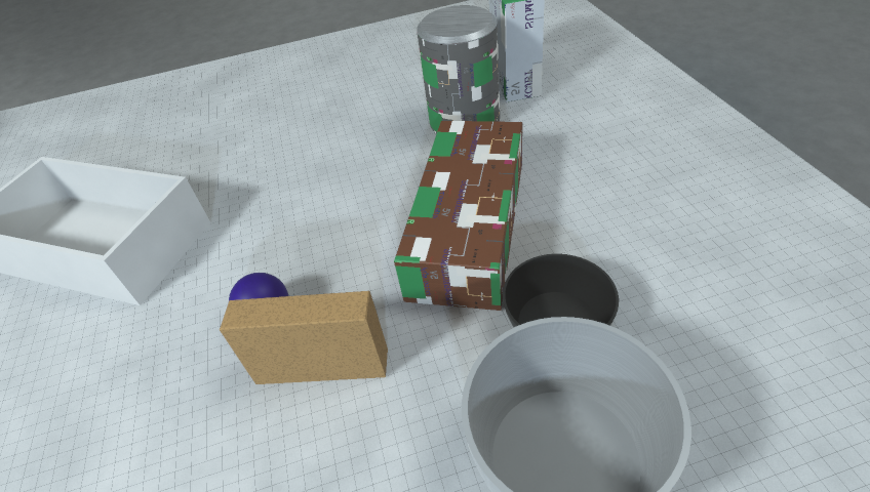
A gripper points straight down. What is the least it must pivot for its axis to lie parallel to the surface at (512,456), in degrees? About 90°
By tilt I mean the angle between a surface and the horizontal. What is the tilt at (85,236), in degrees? About 0°
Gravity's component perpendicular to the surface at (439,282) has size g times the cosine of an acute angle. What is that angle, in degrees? About 90°
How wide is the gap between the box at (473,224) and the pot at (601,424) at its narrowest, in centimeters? About 6.3 centimeters
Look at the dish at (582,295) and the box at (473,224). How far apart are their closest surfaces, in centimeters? About 0.3 centimeters
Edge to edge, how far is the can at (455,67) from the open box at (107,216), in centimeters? About 23.6 centimeters
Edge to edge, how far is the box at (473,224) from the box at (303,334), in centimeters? About 4.3 centimeters
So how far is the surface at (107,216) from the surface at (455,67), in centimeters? About 36.1 centimeters
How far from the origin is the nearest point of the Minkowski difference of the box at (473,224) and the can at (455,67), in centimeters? About 3.1 centimeters
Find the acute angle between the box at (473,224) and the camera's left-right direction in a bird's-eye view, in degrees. About 79°
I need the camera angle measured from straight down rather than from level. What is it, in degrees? About 45°
